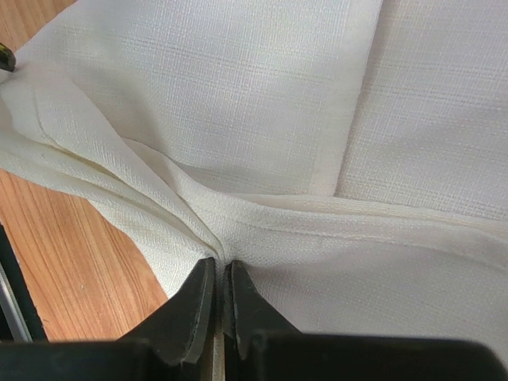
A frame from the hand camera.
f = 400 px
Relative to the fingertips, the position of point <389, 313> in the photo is lower.
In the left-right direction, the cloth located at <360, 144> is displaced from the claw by 1.9 inches right.
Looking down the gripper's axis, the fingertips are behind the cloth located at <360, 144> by 0.8 inches.
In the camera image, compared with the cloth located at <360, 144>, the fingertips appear lower.
